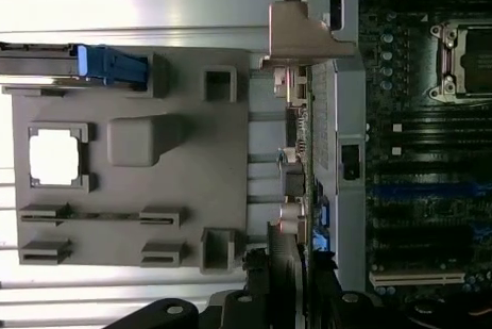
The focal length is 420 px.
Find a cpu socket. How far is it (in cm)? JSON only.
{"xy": [485, 58], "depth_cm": 37.1}
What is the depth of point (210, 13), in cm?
38.6
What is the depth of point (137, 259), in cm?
40.1
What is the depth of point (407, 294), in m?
0.395
